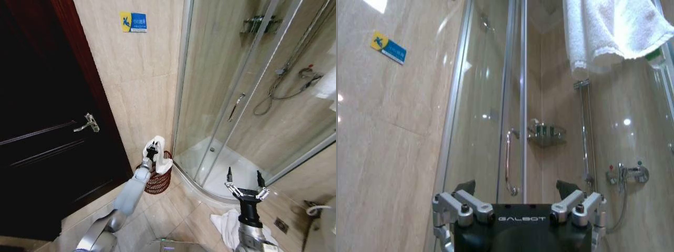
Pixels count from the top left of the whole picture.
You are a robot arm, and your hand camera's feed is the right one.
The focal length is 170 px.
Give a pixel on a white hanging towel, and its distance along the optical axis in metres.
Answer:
[606, 31], 0.400 metres

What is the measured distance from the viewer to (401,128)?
2.361ft

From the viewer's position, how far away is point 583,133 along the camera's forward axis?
4.072 ft

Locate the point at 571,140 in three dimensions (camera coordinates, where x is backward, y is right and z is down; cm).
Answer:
(-131.6, 49.1, 7.4)

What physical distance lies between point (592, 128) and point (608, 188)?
0.32 metres

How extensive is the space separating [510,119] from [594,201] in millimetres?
447

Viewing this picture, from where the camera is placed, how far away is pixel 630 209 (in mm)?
948

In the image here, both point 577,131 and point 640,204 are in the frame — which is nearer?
point 640,204

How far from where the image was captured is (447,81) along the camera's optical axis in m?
0.93

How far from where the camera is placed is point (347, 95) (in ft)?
2.02

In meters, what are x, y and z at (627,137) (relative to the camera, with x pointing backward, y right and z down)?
(-1.042, 0.734, 0.045)

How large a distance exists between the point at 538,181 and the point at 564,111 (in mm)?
480

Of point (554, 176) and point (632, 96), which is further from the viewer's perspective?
point (554, 176)

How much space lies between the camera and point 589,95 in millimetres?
1283

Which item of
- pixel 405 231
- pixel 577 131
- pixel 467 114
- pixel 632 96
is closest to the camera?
pixel 405 231

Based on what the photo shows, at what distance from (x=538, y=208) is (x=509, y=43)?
62.2 centimetres

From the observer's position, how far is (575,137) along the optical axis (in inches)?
50.81
